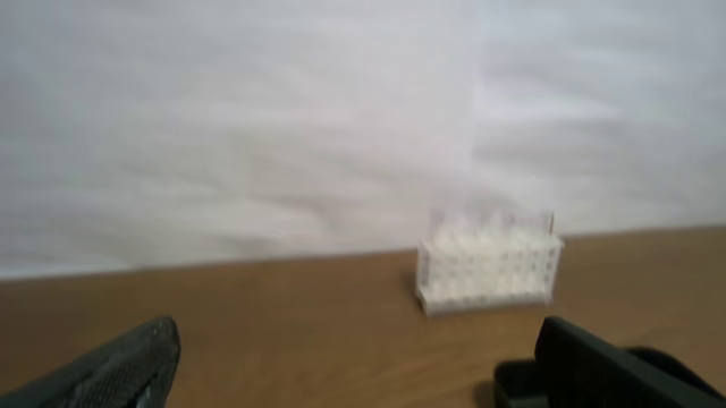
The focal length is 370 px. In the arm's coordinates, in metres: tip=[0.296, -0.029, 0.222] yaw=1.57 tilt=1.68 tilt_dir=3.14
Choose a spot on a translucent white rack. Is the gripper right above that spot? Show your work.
Translucent white rack: at (484, 268)
Going straight down, the gripper lands: below the image
Gap right in the image ≈ 0.151 m
Gap up in the image ≈ 0.330 m
Image right, in the arm's axes = (cos(yaw), sin(yaw)) = (cos(1.57), sin(1.57)) = (0.001, 1.000)
Image up, in the arm's axes = (-sin(yaw), cos(yaw)) = (-1.000, 0.001)
Move = gap right × image right + gap up × image up = 0.151 × (0.001, 1.000) + 0.330 × (-1.000, 0.001) = (-0.330, 0.151) m
Target = tip + move = (0.296, -0.029) + (-0.330, 0.151) = (-0.034, 0.122) m
Length of the move = √((-0.330)² + 0.151²) = 0.363 m
Lined up (within 0.02 m)? 0.363 ≥ 0.02, so no
